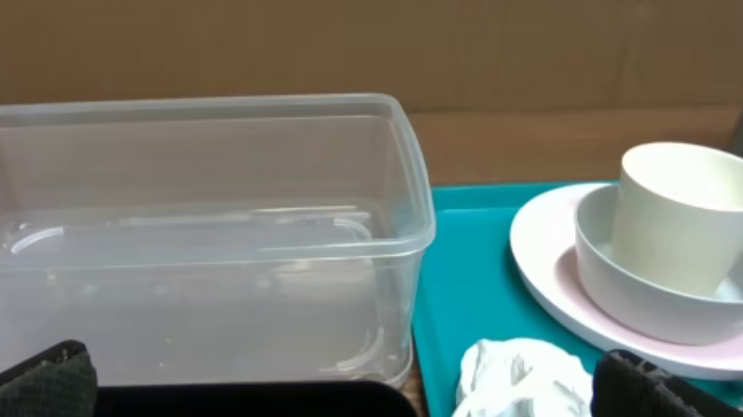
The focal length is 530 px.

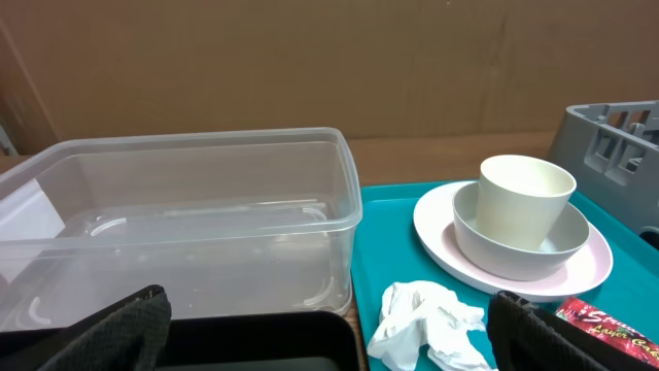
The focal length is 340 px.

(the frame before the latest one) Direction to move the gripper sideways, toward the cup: right.
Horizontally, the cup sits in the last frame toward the right.
